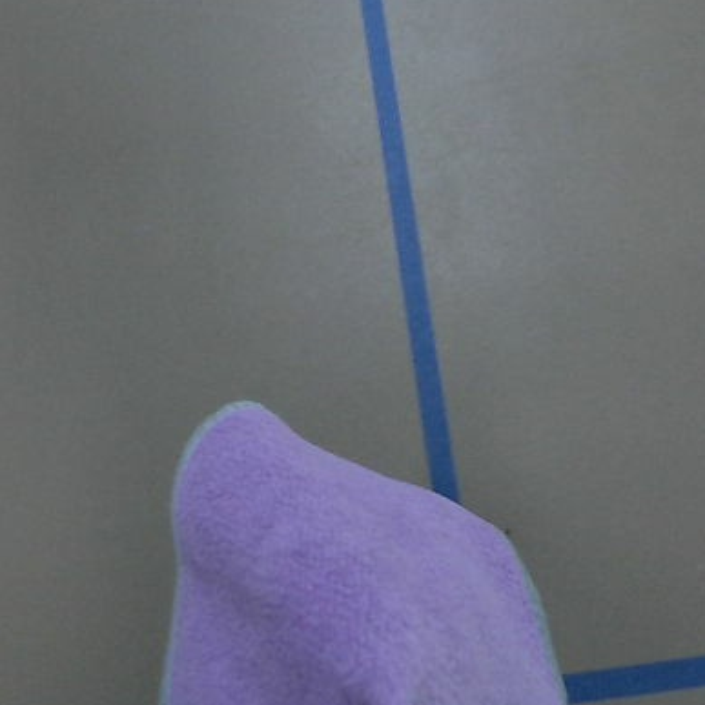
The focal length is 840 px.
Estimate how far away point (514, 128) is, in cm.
37.2
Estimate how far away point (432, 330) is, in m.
0.35
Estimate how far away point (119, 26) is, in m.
0.40
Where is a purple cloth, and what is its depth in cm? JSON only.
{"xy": [345, 592], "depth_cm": 19.0}
